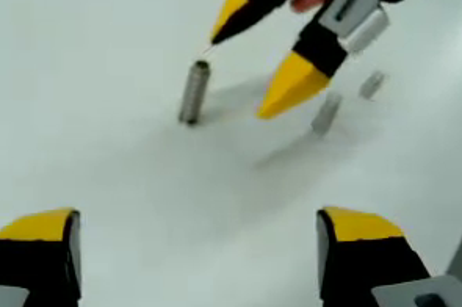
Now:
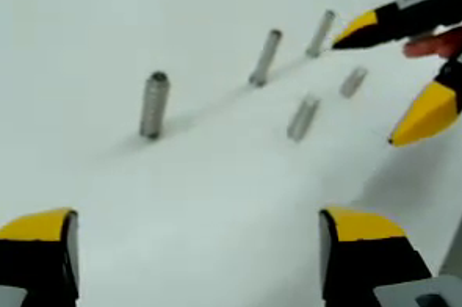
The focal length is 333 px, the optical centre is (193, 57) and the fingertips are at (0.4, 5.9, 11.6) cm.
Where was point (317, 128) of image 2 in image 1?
[338, 125]
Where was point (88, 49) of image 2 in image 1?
[126, 43]
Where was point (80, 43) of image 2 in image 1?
[119, 37]
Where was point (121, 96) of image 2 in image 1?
[152, 88]
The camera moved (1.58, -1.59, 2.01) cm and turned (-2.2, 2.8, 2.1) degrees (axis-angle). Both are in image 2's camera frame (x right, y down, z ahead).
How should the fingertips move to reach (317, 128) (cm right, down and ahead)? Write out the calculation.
In image 1: (338, 125)
Lens distortion: large, but it has little effect on this depth
Corrected for the turn = (338, 125) rotated by (2.2, -2.8, -2.1) degrees = (320, 106)
Disparity in y = 106 - 128 = -22 px
Pixels from centre = 106 - 57 = 49 px
Depth = (focal length * move down - pixels from centre * move ahead) / disparity = (333 * (-1.59) - 49 * 2.01) / (-22) = (-529.47 - 98.49) / (-22) = -627.96 / (-22) = 28.5 cm
Right of the camera ≈ 11.4 cm
Down from the camera ≈ 6.5 cm
From the fingertips = (right, down, depth) - fingertips = (11.4, 6.5, 28.5) - (0.4, 5.9, 11.6) = (11.0, 0.6, 16.9) cm
Would the fingertips close on that exact spot? no
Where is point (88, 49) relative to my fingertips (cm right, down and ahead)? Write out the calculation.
In image 1: (126, 43)
Lens distortion: too large to triangulate
Estimated depth ≈ 30.4 cm
Right of the camera ≈ -9.9 cm
Down from the camera ≈ -0.8 cm
From the fingertips = (right, down, depth) - fingertips = (-9.9, -0.8, 30.4) - (0.4, 5.9, 11.6) = (-10.3, -6.7, 18.8) cm
Would the fingertips close on that exact spot? no
